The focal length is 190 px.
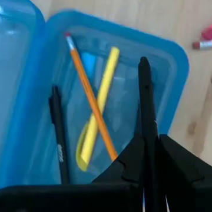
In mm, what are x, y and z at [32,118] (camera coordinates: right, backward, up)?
(-82, -226, -14)

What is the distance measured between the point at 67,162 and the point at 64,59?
0.118 metres

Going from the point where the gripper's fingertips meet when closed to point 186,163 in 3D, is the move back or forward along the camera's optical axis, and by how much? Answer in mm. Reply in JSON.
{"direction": "back", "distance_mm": 40}

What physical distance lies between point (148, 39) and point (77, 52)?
7.9cm

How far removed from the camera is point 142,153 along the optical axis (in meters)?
0.079

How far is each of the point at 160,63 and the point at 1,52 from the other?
17.9 centimetres

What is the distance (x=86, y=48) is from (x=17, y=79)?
86mm

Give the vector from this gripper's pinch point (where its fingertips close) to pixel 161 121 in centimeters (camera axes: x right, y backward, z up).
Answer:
(3.9, -10.4, 0.2)

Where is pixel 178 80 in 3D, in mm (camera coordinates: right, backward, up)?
(81, -205, 28)

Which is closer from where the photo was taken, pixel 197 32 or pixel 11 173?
pixel 197 32

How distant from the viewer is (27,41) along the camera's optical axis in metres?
0.224

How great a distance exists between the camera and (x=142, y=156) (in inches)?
3.01

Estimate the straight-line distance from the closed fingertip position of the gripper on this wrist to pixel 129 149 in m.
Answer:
0.027

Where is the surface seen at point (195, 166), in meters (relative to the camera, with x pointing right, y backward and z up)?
(0.032, -0.063, -0.022)

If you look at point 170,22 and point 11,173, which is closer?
point 170,22

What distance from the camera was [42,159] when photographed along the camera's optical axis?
0.233 m

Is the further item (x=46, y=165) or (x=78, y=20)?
(x=46, y=165)

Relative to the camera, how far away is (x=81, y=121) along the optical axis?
0.222 metres

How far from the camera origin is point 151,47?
0.204m

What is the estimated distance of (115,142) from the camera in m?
0.219

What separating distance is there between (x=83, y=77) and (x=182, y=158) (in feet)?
0.517

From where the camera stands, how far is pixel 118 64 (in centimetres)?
21.1

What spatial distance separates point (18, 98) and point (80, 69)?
6.8cm

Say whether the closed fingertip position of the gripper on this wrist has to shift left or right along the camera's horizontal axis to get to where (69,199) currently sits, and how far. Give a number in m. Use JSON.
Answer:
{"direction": "left", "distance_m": 0.031}

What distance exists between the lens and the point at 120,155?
0.079 metres
